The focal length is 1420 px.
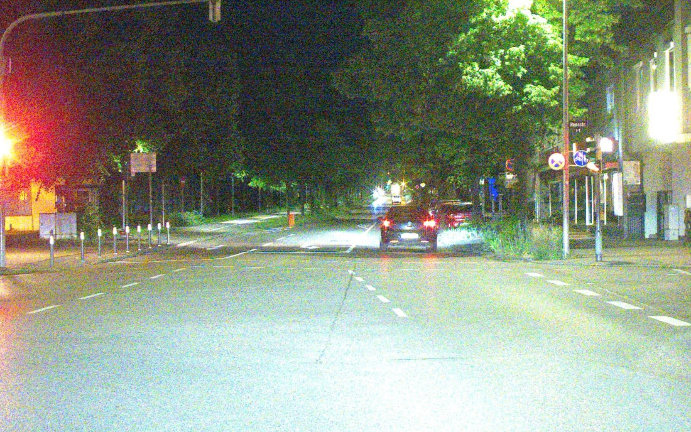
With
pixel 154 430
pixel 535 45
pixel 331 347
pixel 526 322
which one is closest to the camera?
pixel 154 430

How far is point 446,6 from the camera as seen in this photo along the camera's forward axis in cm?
4101

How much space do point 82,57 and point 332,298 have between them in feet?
122

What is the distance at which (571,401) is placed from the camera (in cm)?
1090

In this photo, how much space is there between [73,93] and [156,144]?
5.26m

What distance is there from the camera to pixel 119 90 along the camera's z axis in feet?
194

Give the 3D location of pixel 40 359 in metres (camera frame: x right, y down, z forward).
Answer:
(-2.87, 1.35, 13.42)

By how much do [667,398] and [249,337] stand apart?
5.96 m

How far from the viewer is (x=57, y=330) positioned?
53.8 ft

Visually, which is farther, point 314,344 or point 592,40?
point 592,40

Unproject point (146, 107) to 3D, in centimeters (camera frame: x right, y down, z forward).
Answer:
(-843, -457, 6037)

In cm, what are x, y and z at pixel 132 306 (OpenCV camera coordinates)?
(-305, 128, 2039)

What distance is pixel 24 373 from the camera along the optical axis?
40.7 feet

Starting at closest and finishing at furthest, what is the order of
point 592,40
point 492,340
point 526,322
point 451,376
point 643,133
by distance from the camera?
point 451,376 → point 492,340 → point 526,322 → point 592,40 → point 643,133

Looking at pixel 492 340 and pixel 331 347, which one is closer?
pixel 331 347

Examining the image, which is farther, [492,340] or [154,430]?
[492,340]

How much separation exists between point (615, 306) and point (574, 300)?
1.12 m

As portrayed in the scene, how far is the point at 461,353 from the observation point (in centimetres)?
1421

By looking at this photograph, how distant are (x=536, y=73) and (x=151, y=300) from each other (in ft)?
68.5

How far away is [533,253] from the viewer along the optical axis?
1501 inches

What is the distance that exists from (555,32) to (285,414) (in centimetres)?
2987

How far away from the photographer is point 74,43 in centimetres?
6000

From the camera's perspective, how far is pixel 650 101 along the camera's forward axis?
4969cm
